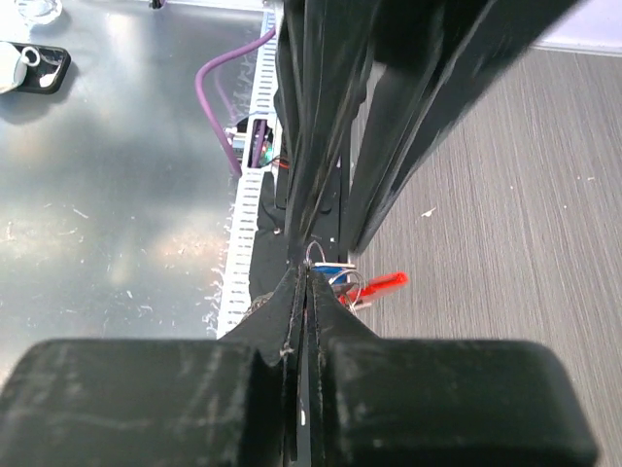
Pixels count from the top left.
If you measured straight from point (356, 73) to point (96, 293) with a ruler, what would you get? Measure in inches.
Roughly 16.1 inches.

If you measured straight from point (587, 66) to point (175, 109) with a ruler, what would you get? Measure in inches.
Roughly 25.1 inches.

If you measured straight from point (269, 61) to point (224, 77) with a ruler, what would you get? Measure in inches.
Roughly 2.8 inches.

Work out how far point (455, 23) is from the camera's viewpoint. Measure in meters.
0.097 meters, roughly.

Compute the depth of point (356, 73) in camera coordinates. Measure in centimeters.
That's 10.3 centimeters.

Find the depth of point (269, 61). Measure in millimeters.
That's 555 millimeters.

